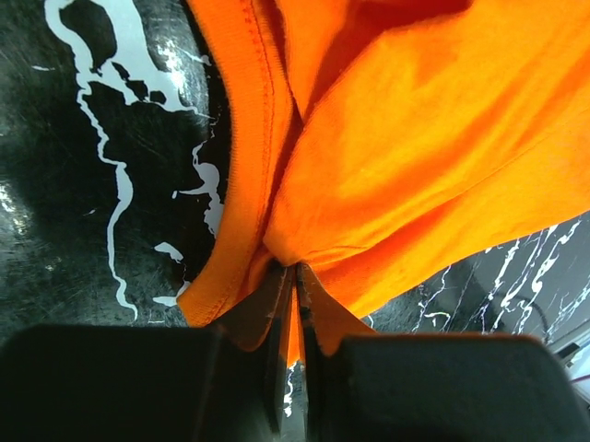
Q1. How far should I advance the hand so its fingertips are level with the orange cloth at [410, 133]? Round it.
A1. 3 centimetres

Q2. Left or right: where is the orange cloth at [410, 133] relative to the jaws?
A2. right

